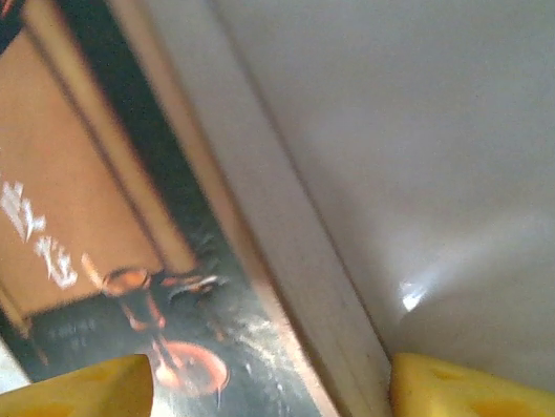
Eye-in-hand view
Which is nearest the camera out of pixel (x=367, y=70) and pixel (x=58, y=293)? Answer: pixel (x=367, y=70)
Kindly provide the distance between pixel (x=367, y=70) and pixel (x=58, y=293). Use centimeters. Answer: 10.3
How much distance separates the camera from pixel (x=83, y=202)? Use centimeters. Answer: 9.7
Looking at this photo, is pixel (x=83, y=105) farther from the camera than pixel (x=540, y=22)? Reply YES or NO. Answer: YES
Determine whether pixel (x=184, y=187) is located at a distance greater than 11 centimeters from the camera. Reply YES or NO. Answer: NO
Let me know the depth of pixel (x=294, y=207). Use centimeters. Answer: 8.6
